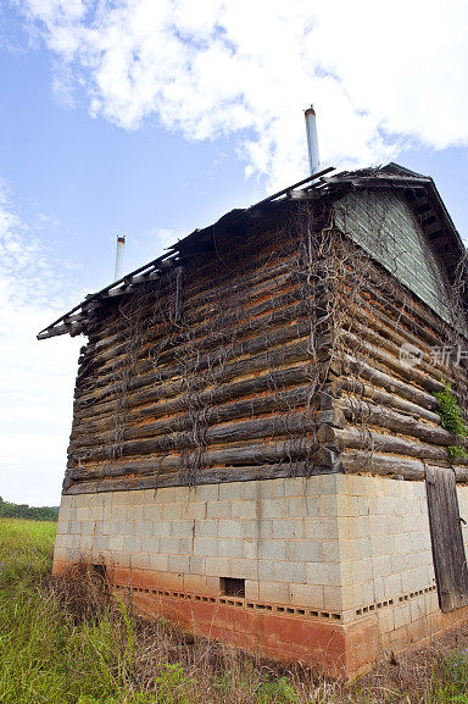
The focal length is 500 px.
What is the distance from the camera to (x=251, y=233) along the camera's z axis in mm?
7776

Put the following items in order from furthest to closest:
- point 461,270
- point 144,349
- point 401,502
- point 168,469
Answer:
1. point 461,270
2. point 144,349
3. point 168,469
4. point 401,502

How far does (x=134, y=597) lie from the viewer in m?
7.83

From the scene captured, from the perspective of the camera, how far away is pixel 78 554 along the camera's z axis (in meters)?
9.45

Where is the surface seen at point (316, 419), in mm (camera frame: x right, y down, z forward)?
(982, 796, 5817)

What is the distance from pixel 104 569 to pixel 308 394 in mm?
5376

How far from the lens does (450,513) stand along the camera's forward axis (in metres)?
7.96

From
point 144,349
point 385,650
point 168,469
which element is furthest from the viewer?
point 144,349

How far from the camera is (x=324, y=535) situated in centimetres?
541

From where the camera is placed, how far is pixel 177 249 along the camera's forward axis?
27.0 feet

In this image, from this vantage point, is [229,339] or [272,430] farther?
[229,339]

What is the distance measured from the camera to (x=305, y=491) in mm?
5712

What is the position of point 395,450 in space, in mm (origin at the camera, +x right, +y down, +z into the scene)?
(2254, 1376, 6758)

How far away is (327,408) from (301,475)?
844mm

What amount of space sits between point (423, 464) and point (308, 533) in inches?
109

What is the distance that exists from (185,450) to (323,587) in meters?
3.03

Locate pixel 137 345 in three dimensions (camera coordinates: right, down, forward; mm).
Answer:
(-1826, -113, 9589)

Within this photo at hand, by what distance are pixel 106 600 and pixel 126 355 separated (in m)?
4.28

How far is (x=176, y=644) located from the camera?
21.1ft

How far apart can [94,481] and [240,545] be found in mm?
4271

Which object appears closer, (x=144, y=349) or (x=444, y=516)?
(x=444, y=516)

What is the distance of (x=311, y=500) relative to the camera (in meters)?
5.62
